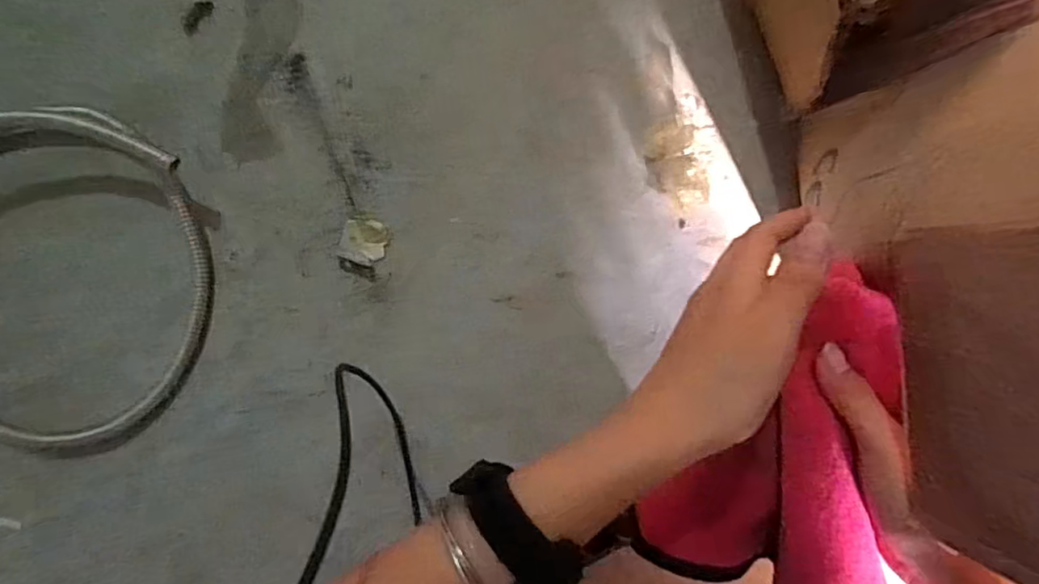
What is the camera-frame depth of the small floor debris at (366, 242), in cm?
51.2
